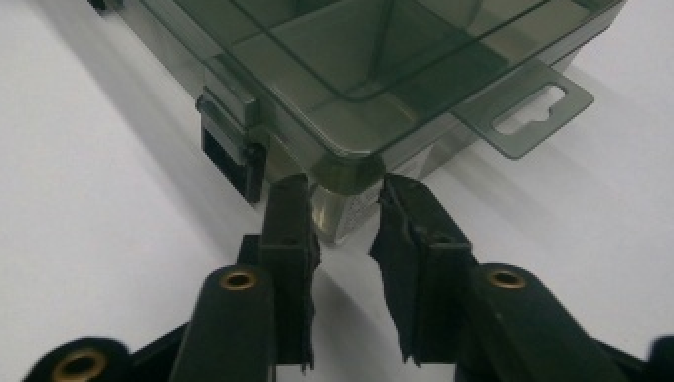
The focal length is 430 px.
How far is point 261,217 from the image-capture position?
133mm

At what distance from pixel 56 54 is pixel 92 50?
0.013m

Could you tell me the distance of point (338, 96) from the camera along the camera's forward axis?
0.334 ft

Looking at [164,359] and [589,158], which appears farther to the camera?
[589,158]

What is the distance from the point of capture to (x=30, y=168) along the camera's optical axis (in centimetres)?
13.1

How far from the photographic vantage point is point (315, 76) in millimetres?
96

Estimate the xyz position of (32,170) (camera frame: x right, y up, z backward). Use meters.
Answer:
(-0.098, 0.007, -0.131)

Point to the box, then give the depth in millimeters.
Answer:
[354, 158], 89 millimeters

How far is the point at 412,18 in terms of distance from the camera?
0.133 m

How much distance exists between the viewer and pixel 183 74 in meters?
0.150

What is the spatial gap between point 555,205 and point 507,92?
0.050 metres

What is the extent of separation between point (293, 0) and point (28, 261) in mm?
135

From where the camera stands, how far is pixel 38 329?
0.346ft

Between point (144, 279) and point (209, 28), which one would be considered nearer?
point (209, 28)

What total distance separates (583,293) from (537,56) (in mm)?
72

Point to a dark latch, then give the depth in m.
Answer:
[229,148], 0.102 m

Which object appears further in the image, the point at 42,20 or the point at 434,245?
the point at 42,20

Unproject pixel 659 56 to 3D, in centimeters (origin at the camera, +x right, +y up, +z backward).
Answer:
(15.2, 6.4, -21.4)

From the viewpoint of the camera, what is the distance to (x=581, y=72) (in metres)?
0.199
